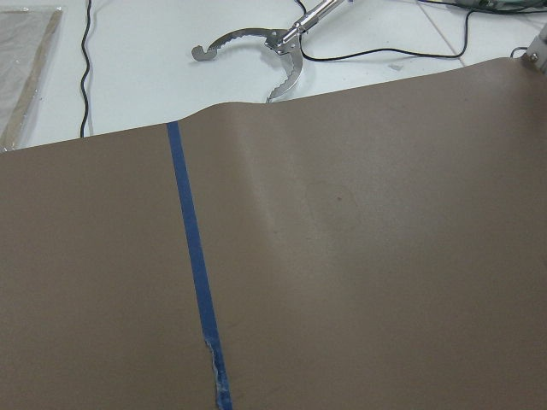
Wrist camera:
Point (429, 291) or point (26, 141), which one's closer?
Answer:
Pretty sure it's point (429, 291).
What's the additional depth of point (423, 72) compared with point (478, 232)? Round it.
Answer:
About 0.25 meters.
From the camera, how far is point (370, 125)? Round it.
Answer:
The camera is 0.37 meters from point (370, 125).
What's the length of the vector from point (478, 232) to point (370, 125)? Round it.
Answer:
I'd say 0.13 meters.
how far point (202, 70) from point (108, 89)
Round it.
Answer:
Looks like 0.13 meters.
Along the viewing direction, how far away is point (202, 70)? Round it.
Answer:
Approximately 0.55 meters.
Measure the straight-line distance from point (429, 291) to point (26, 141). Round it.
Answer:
Estimated: 0.48 meters.
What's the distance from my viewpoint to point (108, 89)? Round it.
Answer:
Around 0.53 meters.
